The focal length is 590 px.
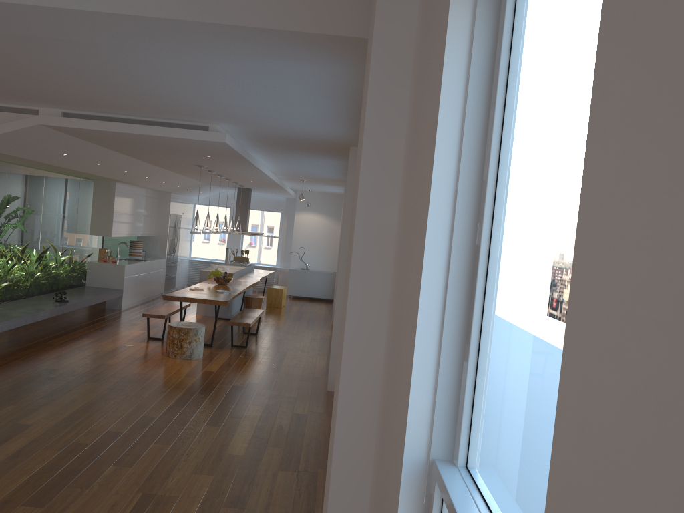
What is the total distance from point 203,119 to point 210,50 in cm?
268

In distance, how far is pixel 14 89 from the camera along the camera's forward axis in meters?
5.02

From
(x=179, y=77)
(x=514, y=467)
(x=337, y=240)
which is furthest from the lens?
(x=337, y=240)

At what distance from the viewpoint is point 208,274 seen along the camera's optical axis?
10831 millimetres

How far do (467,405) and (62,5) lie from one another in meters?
2.46

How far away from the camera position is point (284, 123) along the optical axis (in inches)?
213

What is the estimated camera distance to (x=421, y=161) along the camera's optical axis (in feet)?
4.46

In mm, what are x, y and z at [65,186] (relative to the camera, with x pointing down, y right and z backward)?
(-1127, -4427, -9472)

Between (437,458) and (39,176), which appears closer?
(437,458)

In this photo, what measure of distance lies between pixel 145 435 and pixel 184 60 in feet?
9.65

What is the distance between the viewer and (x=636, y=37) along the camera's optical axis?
372 millimetres

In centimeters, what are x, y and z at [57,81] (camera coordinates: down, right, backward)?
(-133, -218, -452)

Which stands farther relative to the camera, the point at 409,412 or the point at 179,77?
the point at 179,77

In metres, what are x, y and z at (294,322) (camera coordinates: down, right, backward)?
(1.23, -0.88, -11.10)

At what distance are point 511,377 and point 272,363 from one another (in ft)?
22.8

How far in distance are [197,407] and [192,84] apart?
299 cm

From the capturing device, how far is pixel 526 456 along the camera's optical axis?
83cm

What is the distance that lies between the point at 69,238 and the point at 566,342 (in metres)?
10.5

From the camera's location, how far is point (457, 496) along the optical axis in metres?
1.02

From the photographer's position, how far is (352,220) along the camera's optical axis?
221 centimetres

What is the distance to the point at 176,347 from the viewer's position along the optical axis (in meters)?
7.37

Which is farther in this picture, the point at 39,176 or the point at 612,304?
the point at 39,176

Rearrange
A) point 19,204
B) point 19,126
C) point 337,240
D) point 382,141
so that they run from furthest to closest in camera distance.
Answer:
point 337,240 > point 19,204 > point 19,126 > point 382,141
